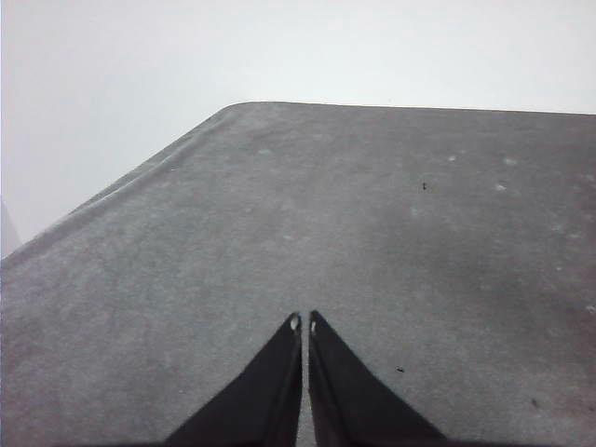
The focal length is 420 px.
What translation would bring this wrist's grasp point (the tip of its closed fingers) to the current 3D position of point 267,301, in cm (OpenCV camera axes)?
(-2.8, 2.7, 18.9)

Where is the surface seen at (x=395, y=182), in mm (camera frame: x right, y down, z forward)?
(99, -45, 464)

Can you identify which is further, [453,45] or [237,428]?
[453,45]

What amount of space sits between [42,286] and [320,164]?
0.316 meters

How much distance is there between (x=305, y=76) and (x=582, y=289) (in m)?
0.539

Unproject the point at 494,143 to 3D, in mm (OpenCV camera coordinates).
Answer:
(244, -103, 545)

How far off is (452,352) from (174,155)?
0.434 metres

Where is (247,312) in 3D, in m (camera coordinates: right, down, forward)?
(-0.041, 0.063, 0.303)

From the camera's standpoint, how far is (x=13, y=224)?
97.4cm

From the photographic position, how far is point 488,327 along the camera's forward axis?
28.1cm

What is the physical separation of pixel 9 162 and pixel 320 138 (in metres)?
0.712

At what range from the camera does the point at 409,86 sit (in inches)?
26.50

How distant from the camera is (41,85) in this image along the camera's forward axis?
79.2cm

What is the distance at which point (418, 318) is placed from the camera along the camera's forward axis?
0.954 ft

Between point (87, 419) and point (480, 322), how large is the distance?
24.7 cm

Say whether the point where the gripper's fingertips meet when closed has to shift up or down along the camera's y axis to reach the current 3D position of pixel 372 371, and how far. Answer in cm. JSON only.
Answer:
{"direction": "down", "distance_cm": 5.9}

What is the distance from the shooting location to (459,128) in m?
0.606

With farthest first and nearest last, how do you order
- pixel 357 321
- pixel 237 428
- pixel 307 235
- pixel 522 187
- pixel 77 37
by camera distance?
pixel 77 37
pixel 522 187
pixel 307 235
pixel 357 321
pixel 237 428

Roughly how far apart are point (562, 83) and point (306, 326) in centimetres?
56.4

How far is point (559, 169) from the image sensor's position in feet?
1.554

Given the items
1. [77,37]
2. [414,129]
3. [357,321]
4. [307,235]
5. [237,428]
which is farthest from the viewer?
[77,37]

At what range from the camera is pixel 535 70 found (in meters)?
0.614

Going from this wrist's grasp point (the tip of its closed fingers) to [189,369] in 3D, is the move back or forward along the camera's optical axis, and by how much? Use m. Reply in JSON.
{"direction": "forward", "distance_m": 0.140}

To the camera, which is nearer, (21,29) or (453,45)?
(453,45)

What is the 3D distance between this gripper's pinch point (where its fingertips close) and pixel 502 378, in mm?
179

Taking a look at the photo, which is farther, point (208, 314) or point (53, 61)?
point (53, 61)

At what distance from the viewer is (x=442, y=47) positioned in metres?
0.633
